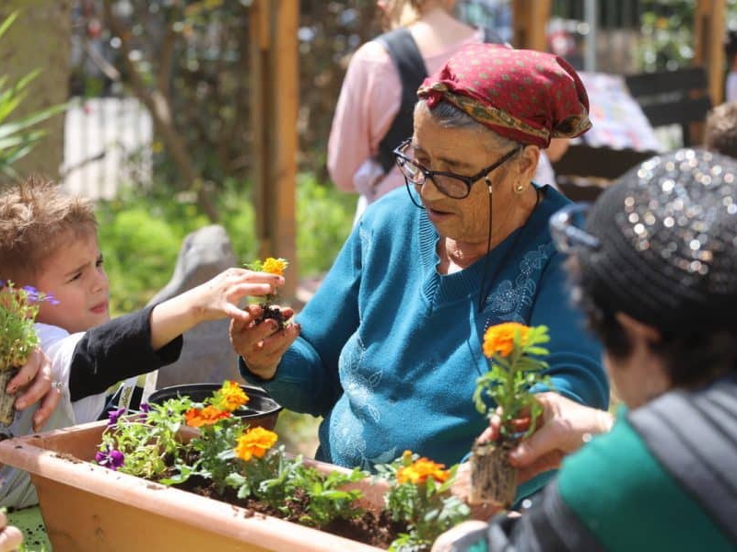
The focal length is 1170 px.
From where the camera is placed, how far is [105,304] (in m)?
2.89

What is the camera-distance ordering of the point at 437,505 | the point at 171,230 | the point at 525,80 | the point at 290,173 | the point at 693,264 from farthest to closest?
the point at 171,230, the point at 290,173, the point at 525,80, the point at 437,505, the point at 693,264

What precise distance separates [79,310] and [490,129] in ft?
3.73

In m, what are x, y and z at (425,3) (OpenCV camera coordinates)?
(0.20, -0.95, 4.07)

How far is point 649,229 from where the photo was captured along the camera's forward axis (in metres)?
1.37

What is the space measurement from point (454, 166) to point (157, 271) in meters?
6.18

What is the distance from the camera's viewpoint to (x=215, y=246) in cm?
324

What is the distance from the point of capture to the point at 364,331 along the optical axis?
2488 millimetres

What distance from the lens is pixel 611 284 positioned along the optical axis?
4.62 feet

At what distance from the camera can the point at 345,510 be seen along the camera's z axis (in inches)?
81.8

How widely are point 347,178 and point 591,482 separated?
3.02 meters

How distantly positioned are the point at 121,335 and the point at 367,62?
192cm

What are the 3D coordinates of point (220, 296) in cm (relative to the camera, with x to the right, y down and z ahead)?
(-29, 4, 230)

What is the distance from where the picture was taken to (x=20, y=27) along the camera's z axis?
16.7 feet

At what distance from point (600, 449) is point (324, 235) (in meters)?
7.77

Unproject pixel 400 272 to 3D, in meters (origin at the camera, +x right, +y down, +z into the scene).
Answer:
(0.07, -0.01, 2.51)

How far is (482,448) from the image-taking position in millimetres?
1810

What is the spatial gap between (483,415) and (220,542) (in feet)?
1.96

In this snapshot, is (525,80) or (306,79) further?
(306,79)

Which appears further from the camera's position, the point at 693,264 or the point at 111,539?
the point at 111,539

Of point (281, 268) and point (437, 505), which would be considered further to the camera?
point (281, 268)

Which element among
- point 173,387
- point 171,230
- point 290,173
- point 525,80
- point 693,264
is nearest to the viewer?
point 693,264

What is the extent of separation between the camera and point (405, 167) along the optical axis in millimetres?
2459
